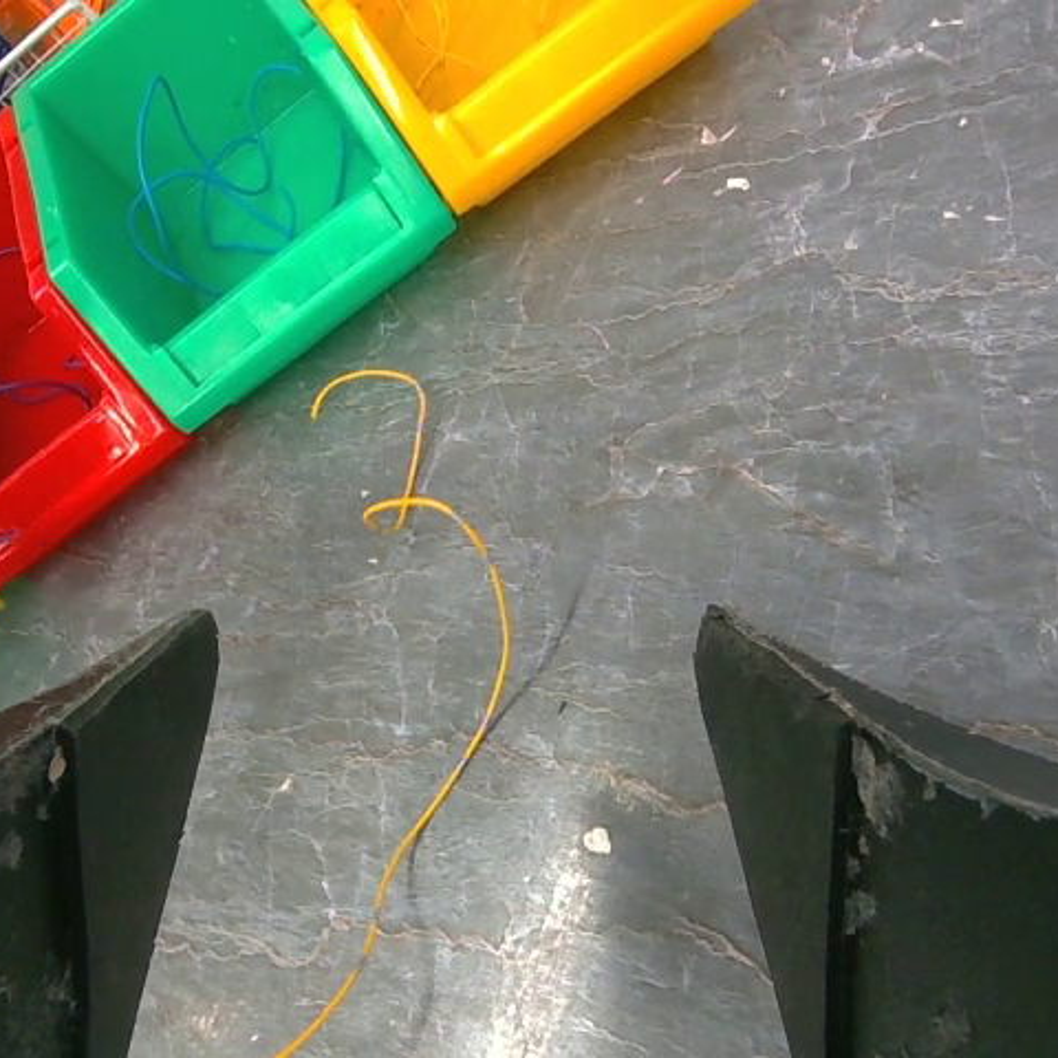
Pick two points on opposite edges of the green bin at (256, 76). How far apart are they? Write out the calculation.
True span ≈ 11.8 cm
Edge pixels: (63, 292), (351, 70)
Span in the image = √((351 − 63)² + (292 − 70)²) = 364 px
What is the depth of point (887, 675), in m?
0.196
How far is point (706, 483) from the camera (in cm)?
23.5
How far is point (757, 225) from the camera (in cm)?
26.1
